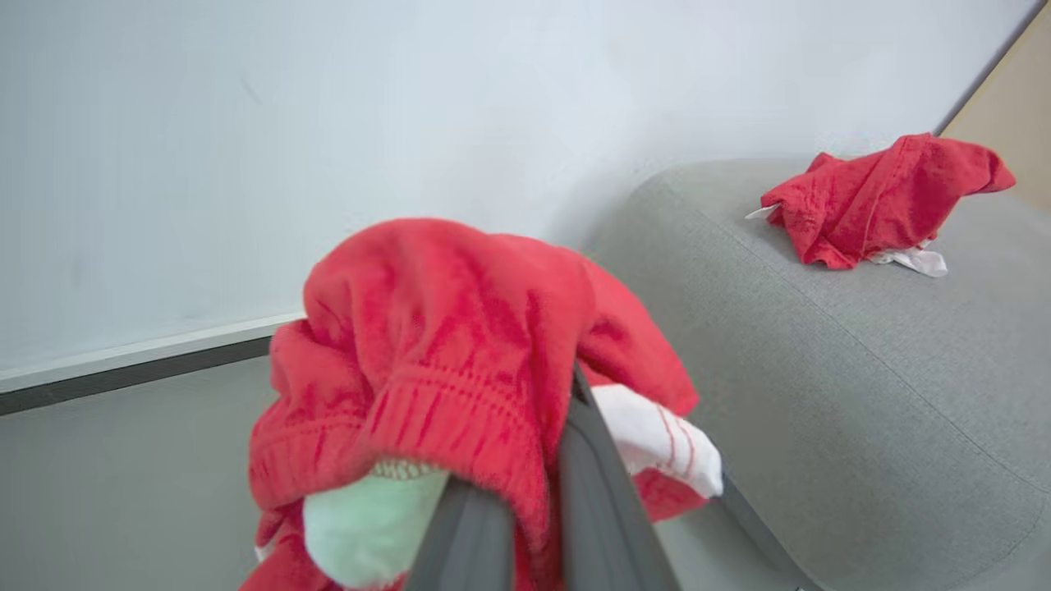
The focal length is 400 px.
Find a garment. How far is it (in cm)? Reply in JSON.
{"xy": [866, 206], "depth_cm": 38.9}
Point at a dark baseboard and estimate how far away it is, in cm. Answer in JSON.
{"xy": [187, 364], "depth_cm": 53.7}
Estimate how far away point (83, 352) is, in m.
0.464
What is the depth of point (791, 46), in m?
0.681
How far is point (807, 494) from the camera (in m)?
0.407
